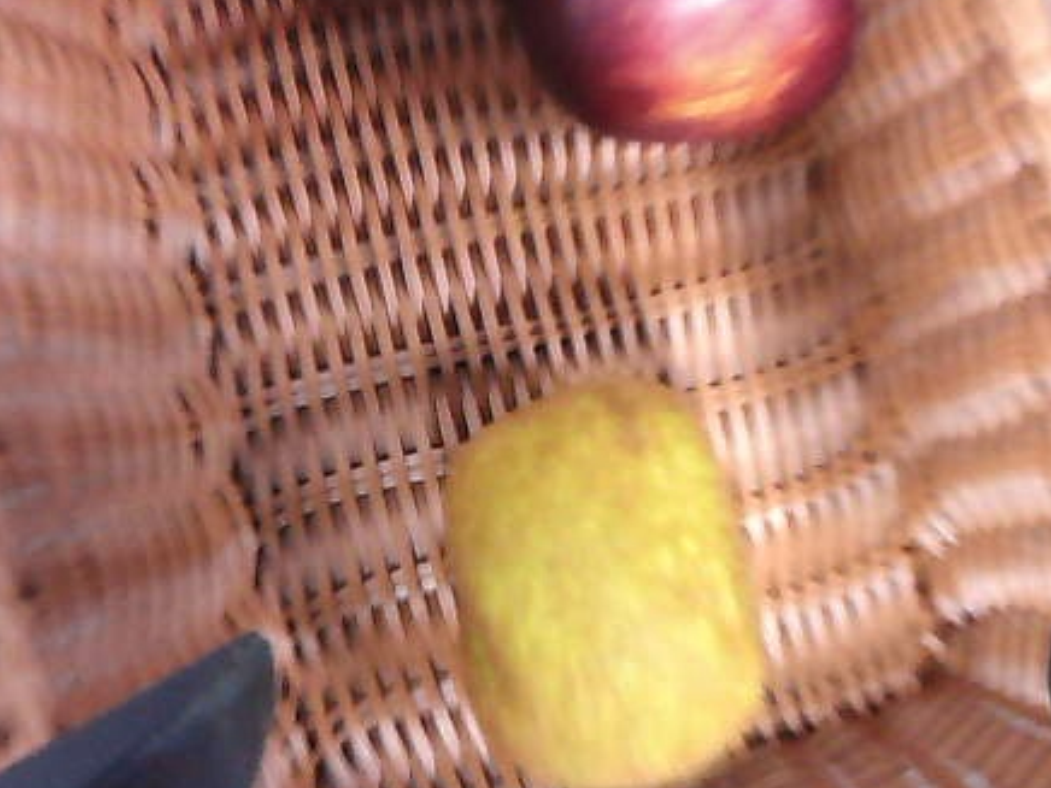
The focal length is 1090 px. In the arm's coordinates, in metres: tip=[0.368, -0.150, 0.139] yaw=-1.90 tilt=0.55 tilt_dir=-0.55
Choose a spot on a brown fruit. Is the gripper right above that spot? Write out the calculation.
Brown fruit: at (596, 581)
Spot straight below the gripper: (630, 639)
Error right in the image ≈ -0.006 m
Error up in the image ≈ 0.008 m
Image right, in the arm's axes = (cos(yaw), sin(yaw)) = (cos(-1.90), sin(-1.90)) = (-0.323, -0.946)
Image up, in the arm's axes = (-sin(yaw), cos(yaw)) = (0.946, -0.323)
Move = error right × image right + error up × image up = -0.006 × (-0.323, -0.946) + 0.008 × (0.946, -0.323) = (0.010, 0.003) m
New position = tip + move = (0.368, -0.150) + (0.010, 0.003) = (0.378, -0.147) m
Length of the move = √(0.010² + 0.003²) = 0.010 m
Lined up (within 0.02 m)? 0.010 < 0.02, so yes
